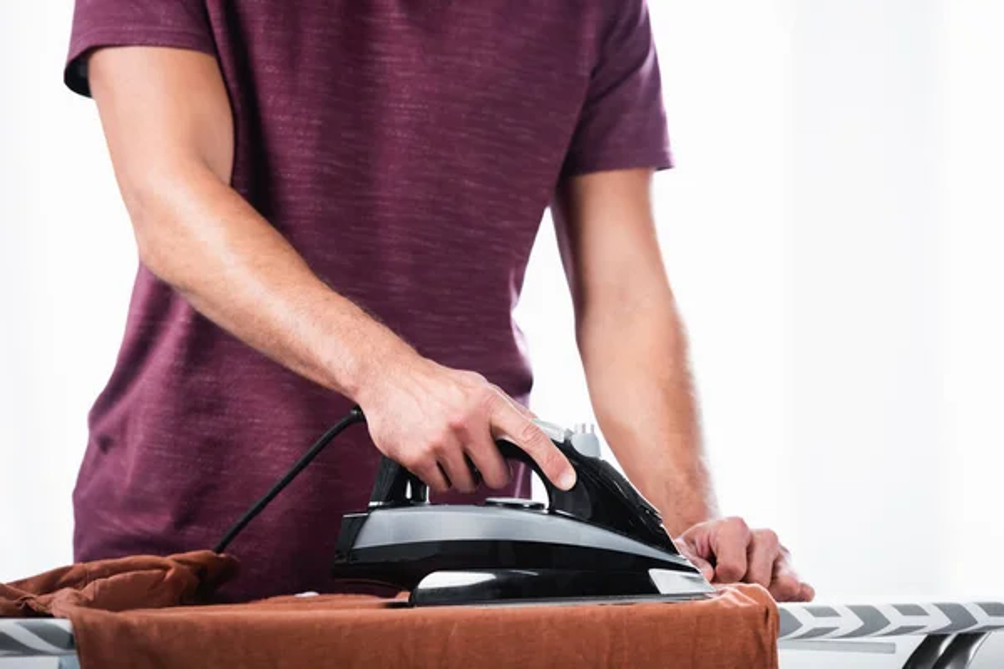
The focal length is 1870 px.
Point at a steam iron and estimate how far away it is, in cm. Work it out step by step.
Location: (519, 539)
Edge pixels: (338, 536), (700, 572)
Apparent span = √((700 - 338)² + (572 - 536)²) = 364 px
Actual span ≈ 27.5 cm
Distance from the camera = focal length · actual span / apparent span = 1870 · 27.5 / 364 = 141.3 cm
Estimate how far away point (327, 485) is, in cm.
177.5
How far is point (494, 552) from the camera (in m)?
1.41
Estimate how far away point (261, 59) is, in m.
1.78
